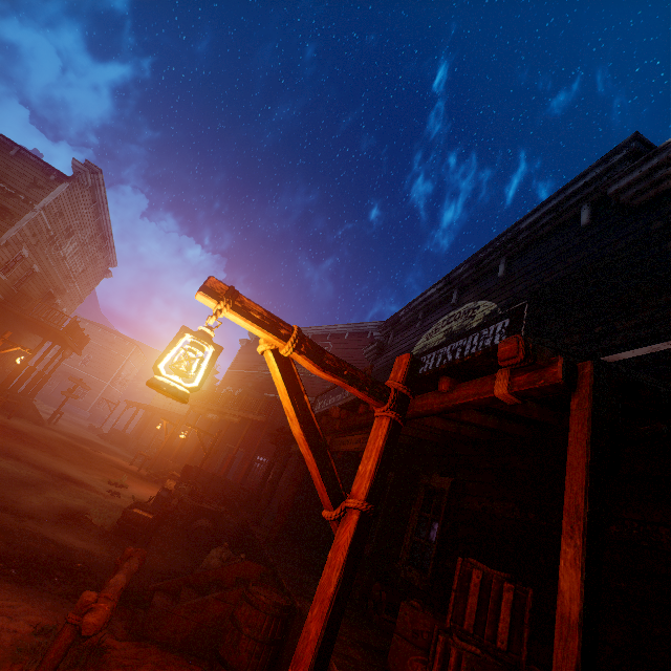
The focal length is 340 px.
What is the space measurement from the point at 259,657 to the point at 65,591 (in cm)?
282

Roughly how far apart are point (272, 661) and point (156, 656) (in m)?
1.37

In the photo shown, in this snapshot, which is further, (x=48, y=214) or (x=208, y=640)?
(x=48, y=214)

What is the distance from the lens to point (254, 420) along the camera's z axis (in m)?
19.1

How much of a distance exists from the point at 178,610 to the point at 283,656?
1445mm

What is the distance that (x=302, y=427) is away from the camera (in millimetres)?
2199

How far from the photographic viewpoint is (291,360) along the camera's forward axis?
2.28 metres

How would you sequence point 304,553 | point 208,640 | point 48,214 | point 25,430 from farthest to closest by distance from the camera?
point 48,214 → point 25,430 → point 304,553 → point 208,640

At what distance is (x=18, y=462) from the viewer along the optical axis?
9570 millimetres

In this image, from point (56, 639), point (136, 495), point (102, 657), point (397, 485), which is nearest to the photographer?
point (56, 639)

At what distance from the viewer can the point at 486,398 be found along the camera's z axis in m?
2.86

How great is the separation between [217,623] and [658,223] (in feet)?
26.3

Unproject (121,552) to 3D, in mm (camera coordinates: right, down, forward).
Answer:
(-4189, 4230, 6555)

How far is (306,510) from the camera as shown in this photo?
33.7 ft

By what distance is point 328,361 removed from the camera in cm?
227

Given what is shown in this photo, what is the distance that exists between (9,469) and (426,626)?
34.9 feet

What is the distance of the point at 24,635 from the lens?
11.1 ft

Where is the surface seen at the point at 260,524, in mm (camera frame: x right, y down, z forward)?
(-2241, 5658, 10031)

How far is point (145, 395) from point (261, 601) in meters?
75.9

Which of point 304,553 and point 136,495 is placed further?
point 136,495

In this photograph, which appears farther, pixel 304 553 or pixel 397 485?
pixel 304 553

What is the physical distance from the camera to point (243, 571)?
561cm

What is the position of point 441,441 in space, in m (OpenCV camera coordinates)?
(2.03, 2.03, 6.40)
